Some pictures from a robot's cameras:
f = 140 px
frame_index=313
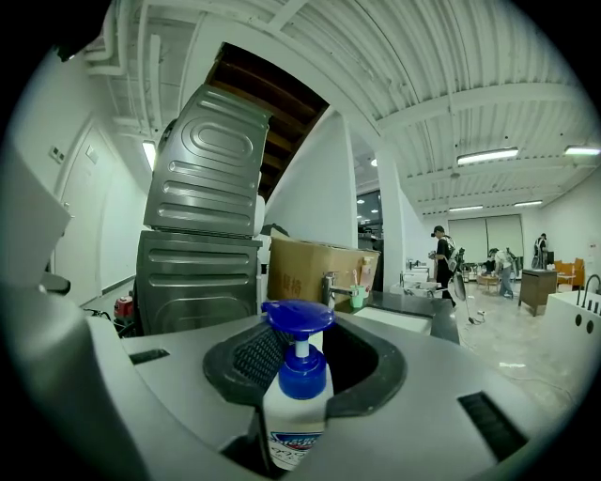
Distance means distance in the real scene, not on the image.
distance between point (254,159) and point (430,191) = 16 ft.
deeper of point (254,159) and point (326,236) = Point (326,236).
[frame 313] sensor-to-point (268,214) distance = 7 ft.
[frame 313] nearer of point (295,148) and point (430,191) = Point (295,148).
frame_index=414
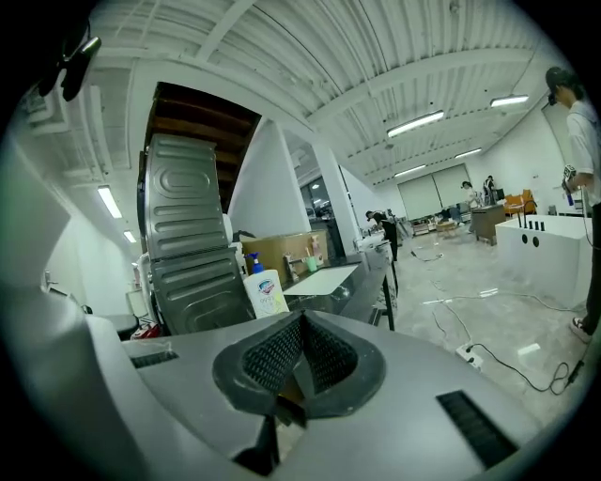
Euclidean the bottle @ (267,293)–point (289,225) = 4 ft.
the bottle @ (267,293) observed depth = 1 ft.
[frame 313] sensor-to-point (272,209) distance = 7 ft.
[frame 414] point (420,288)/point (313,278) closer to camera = Point (313,278).
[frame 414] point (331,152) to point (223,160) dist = 6 ft.
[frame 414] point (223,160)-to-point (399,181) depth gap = 9 ft.
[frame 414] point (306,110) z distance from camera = 5 ft.
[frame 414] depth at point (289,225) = 5 ft.
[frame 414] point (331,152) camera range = 7 ft.
